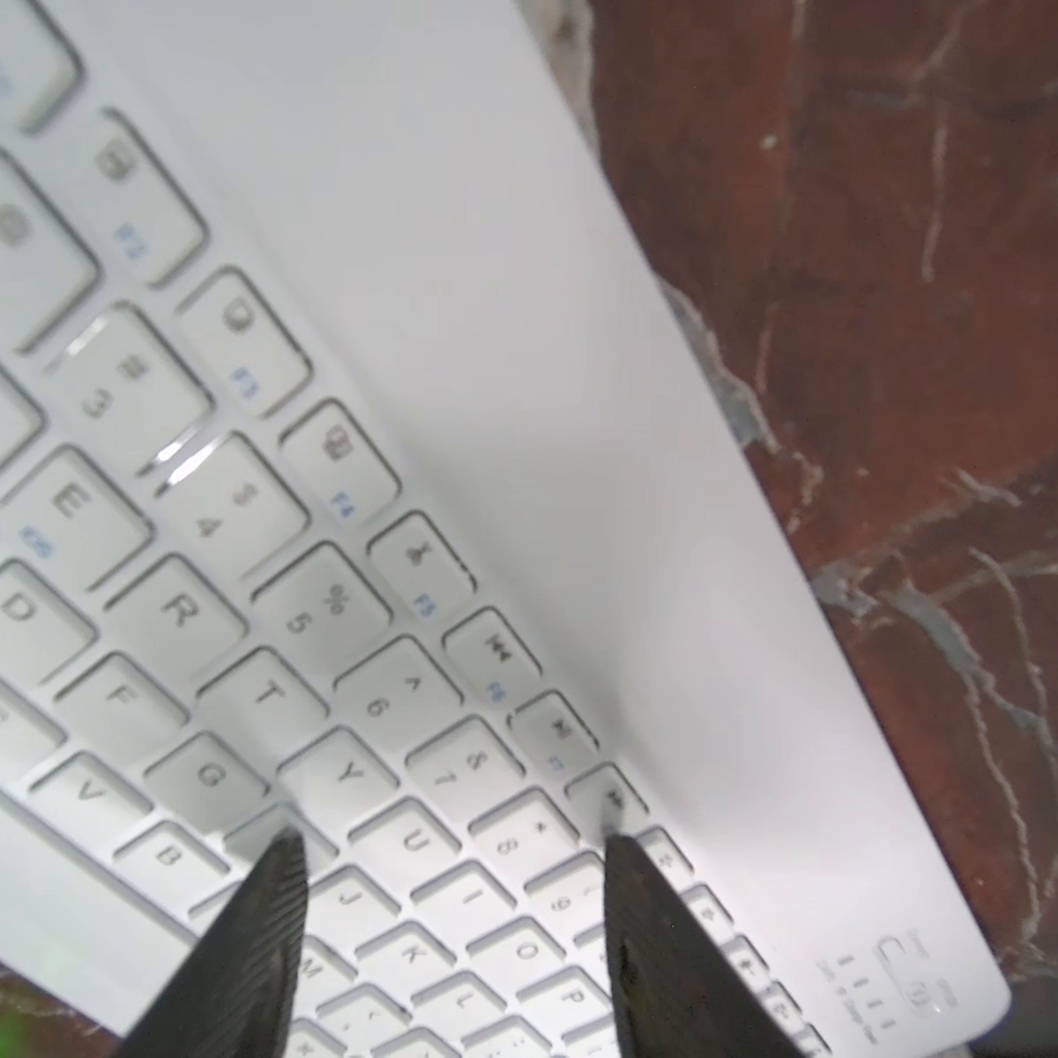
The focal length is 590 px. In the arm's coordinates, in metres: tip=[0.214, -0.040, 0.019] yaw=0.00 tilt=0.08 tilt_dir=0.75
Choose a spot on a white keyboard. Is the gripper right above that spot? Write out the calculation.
White keyboard: at (55, 600)
Going straight down, the gripper lands at: (449, 844)
Gap right in the picture ~ -0.052 m
Gap up in the picture ~ 0.044 m
Picture right, in the arm's axes = (cos(yaw), sin(yaw)) = (cos(0.00), sin(0.00)) = (1.000, 0.000)
Picture up, in the arm's axes = (-sin(yaw), cos(yaw)) = (0.000, 1.000)
Move = gap right * picture right + gap up * picture up = -0.052 * (1.000, 0.000) + 0.044 * (0.000, 1.000) = (-0.052, 0.044) m
Target = tip + move = (0.214, -0.040) + (-0.052, 0.044) = (0.162, 0.004) m
Distance to move = sqrt((-0.052)**2 + 0.044**2) = 0.068 m
Lined up (within 0.02 m)? 0.068 >= 0.02, so no
